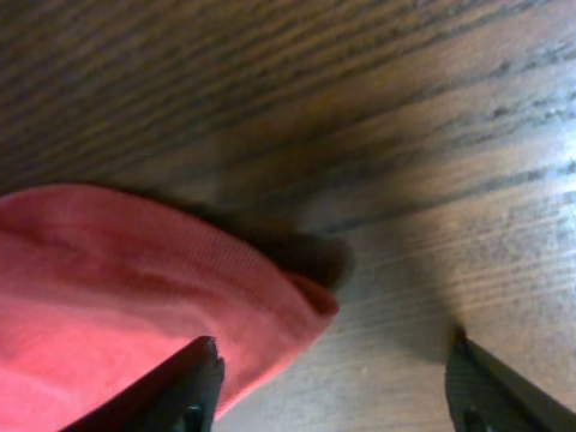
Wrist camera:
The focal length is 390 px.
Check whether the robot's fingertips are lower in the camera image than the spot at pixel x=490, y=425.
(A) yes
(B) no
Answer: (B) no
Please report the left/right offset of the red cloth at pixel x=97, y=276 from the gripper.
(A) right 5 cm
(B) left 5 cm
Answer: (B) left 5 cm
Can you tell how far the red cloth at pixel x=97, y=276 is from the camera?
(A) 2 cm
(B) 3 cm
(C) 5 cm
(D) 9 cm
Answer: (D) 9 cm
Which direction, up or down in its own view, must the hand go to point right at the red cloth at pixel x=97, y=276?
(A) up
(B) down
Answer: (A) up
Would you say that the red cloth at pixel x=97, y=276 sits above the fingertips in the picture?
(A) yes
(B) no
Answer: (A) yes
